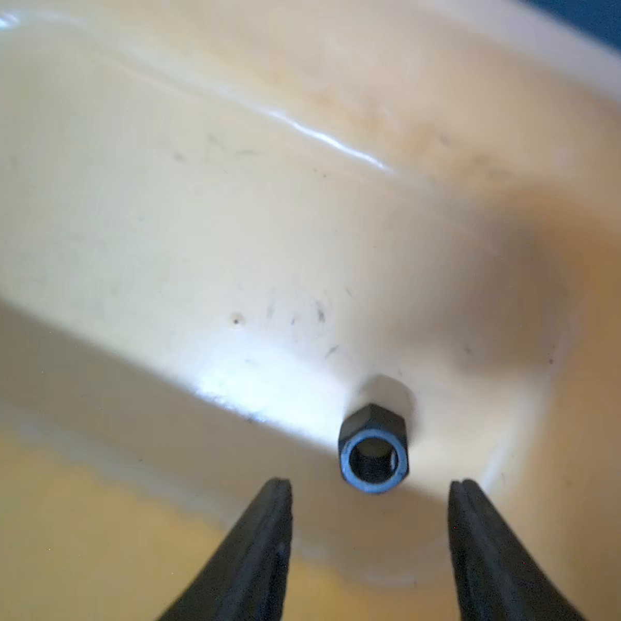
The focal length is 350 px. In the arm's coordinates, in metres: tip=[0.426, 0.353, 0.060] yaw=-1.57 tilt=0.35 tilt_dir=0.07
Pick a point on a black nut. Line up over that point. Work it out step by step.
Black nut: at (374, 451)
Going straight down, the gripper lands at: (365, 441)
Error right in the picture ≈ 0.003 m
Error up in the picture ≈ -0.003 m
Picture right, in the arm's axes = (cos(yaw), sin(yaw)) = (cos(-1.57), sin(-1.57)) = (0.001, -1.000)
Picture up, in the arm's axes = (-sin(yaw), cos(yaw)) = (1.000, 0.001)
Move = error right * picture right + error up * picture up = 0.003 * (0.001, -1.000) + (-0.003) * (1.000, 0.001) = (-0.003, -0.003) m
Goal = tip + move = (0.426, 0.353) + (-0.003, -0.003) = (0.423, 0.350) m
Distance to move = sqrt((-0.003)^2 + (-0.003)^2) = 0.004 m
Lined up to begin with (within 0.02 m)? 0.004 < 0.02, so yes
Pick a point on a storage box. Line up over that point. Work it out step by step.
Storage box: at (178, 216)
Going straight down, the gripper lands at: (365, 441)
Error right in the picture ≈ -0.067 m
Error up in the picture ≈ 0.076 m
Picture right, in the arm's axes = (cos(yaw), sin(yaw)) = (cos(-1.57), sin(-1.57)) = (0.001, -1.000)
Picture up, in the arm's axes = (-sin(yaw), cos(yaw)) = (1.000, 0.001)
Move = error right * picture right + error up * picture up = -0.067 * (0.001, -1.000) + 0.076 * (1.000, 0.001) = (0.076, 0.067) m
Goal = tip + move = (0.426, 0.353) + (0.076, 0.067) = (0.502, 0.420) m
Distance to move = sqrt(0.076^2 + 0.067^2) = 0.101 m
Lined up to begin with (within 0.02 m)? 0.101 >= 0.02, so no
